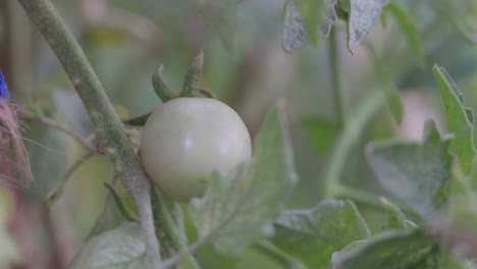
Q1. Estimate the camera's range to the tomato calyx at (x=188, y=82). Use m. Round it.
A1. 0.29

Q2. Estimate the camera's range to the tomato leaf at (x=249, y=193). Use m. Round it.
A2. 0.25

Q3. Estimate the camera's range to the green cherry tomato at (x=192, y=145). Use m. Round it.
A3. 0.28

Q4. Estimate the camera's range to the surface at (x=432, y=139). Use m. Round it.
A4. 0.29

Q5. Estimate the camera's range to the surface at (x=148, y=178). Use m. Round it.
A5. 0.28

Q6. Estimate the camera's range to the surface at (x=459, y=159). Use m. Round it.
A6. 0.29

